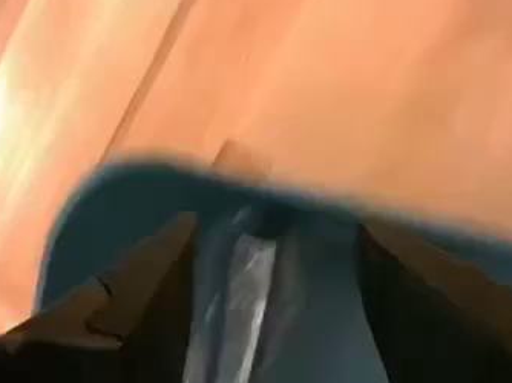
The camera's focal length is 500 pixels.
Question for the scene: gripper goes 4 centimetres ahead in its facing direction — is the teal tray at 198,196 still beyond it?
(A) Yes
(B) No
(A)
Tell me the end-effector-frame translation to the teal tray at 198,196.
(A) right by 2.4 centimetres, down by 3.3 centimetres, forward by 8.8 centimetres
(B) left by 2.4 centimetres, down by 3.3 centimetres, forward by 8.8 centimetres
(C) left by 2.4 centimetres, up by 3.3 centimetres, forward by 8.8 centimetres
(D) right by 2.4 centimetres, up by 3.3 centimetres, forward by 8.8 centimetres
(B)
